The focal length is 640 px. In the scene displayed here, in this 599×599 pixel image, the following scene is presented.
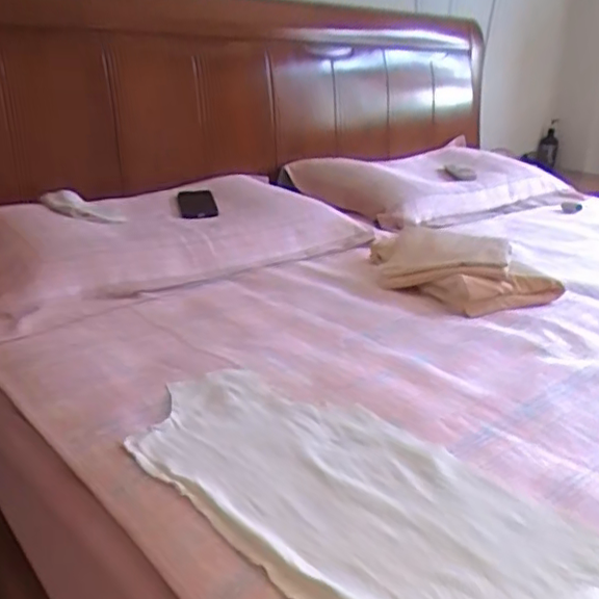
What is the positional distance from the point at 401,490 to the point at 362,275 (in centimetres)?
64.3

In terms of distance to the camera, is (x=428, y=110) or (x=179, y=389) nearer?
(x=179, y=389)

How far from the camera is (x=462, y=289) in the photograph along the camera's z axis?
1.024m

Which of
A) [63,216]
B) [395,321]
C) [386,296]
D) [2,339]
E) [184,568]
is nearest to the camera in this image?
[184,568]

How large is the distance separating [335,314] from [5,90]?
0.984m

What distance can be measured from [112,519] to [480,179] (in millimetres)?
1586

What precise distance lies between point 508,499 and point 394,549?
128mm

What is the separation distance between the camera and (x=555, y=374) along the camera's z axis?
0.795 m

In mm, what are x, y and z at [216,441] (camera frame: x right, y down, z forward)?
(-82, 141, 631)

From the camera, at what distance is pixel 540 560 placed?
0.488 meters

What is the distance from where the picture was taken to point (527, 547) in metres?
0.501

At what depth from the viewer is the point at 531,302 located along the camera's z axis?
105.0 cm

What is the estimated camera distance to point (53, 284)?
100.3cm

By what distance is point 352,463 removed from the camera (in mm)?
591

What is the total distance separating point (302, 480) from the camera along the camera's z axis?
0.572m

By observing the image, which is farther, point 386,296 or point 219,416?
point 386,296

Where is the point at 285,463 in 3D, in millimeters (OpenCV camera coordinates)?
(-13, 154, 597)

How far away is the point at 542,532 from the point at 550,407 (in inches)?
9.00

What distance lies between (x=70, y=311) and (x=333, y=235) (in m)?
0.600

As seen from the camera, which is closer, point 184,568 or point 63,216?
point 184,568

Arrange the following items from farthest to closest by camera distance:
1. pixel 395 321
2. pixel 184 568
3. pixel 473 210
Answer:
1. pixel 473 210
2. pixel 395 321
3. pixel 184 568

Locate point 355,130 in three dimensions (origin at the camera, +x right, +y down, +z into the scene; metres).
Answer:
(0.206, -0.627, 2.357)

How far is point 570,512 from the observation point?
0.540 metres
